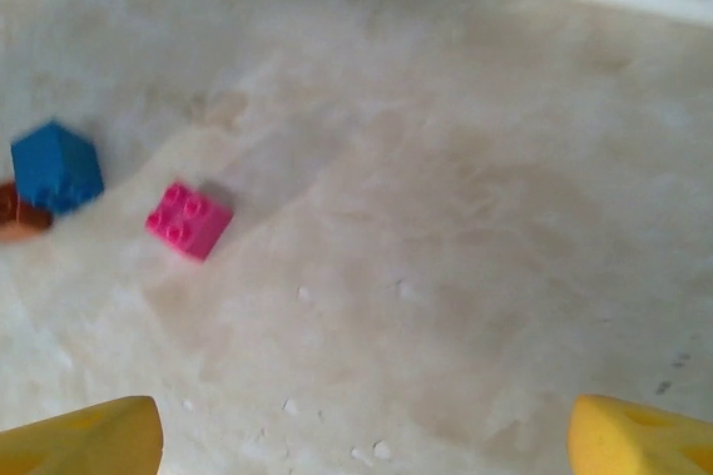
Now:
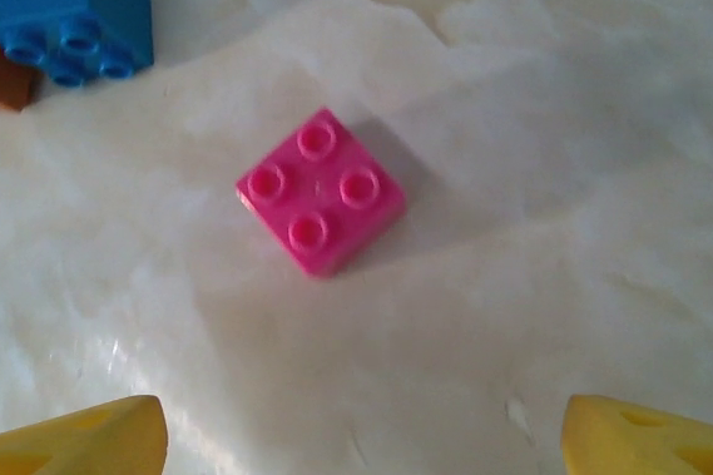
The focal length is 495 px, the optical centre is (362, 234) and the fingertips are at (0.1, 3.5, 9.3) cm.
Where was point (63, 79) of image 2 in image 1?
[61, 210]
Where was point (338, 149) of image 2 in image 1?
[182, 195]
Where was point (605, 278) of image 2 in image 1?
[331, 215]
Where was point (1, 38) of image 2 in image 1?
[29, 197]
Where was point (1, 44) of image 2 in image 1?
[30, 202]
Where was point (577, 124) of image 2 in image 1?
[303, 150]
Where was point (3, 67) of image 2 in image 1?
[33, 213]
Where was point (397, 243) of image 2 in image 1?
[233, 233]
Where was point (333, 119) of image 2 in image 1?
[180, 183]
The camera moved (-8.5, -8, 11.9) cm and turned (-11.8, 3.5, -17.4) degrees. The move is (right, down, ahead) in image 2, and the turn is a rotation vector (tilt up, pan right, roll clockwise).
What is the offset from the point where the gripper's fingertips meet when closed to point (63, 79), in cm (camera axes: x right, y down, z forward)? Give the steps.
Match in image 1: (61, 210)
Lens distortion: small
Corrected for the turn = (61, 210) rotated by (11.8, -3.5, 17.4) degrees = (40, 0)
Parallax in y = 0 - 79 = -79 px
Pixels from centre = 0 - 234 = -234 px
Depth = (focal length * move down - pixels from centre * move ahead) / parallax = (495 * (-8) - (-234) * 11.9) / (-79) = (-3960 - (-2784.6)) / (-79) = -1175.4 / (-79) = 14.9 cm
Right of the camera = (x - centre x) * depth / focal length = (63 - 362) * 14.9 / 495 = -9.0 cm
Down from the camera = (y - centre y) * depth / focal length = (79 - 234) * 14.9 / 495 = -4.7 cm
From the fingertips = (right, down, depth) - fingertips = (-9.0, -4.7, 14.9) - (0.1, 3.5, 9.3) = (-9.1, -8.2, 5.6) cm
Between the fingers? no
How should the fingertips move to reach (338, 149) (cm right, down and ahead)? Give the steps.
Match in image 1: (182, 195)
Lens distortion: small
Corrected for the turn = (182, 195) rotated by (11.8, -3.5, 17.4) degrees = (175, 26)
Parallax in x = 175 - 338 = -163 px
Pixels from centre = 175 - 362 = -187 px
Depth = (focal length * move right - pixels from centre * move ahead) / parallax = (495 * (-8.5) - (-187) * 11.9) / (-163) = (-4207.5 - (-2225.3)) / (-163) = -1982.2 / (-163) = 12.2 cm
Right of the camera = (x - centre x) * depth / focal length = (338 - 362) * 12.2 / 495 = -0.6 cm
Down from the camera = (y - centre y) * depth / focal length = (149 - 234) * 12.2 / 495 = -2.1 cm
From the fingertips = (right, down, depth) - fingertips = (-0.6, -2.1, 12.2) - (0.1, 3.5, 9.3) = (-0.7, -5.6, 2.9) cm
Between the fingers? no
